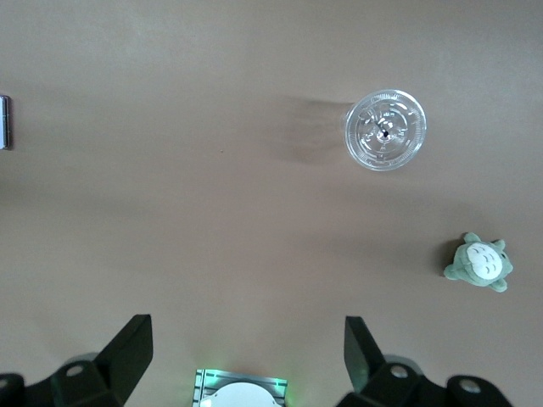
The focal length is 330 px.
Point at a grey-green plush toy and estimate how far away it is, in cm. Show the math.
Pixel: (481, 263)
Opposite edges: (456, 254), (511, 269)
Size in the image = sqrt((511 - 456)^2 + (269 - 254)^2) = 57 px
True size ≈ 10.0 cm
Depth = focal length * true size / size in the image = 330 * 10.0 / 57 = 57.9 cm
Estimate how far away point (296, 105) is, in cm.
52.7
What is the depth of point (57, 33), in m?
0.49
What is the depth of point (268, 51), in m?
0.50
